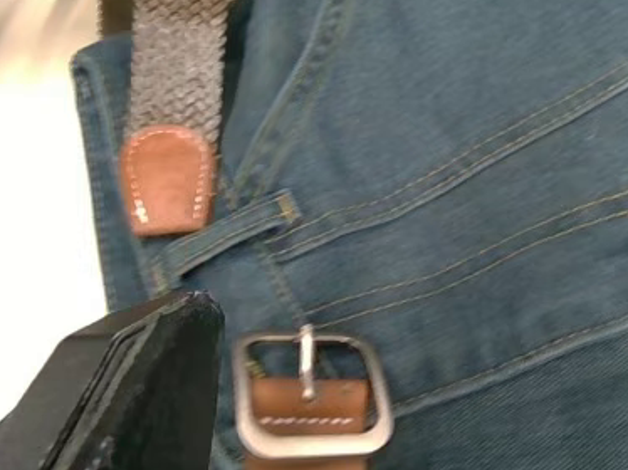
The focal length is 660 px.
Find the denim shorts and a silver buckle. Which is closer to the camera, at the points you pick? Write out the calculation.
Denim shorts: pixel (585, 69), depth ≈ 24.9 cm
Silver buckle: pixel (262, 445), depth ≈ 16.8 cm
Depths: 16.8 < 24.9
Closer to the camera: silver buckle
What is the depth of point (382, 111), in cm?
26.3
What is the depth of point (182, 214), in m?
0.236
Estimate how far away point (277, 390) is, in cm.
18.2
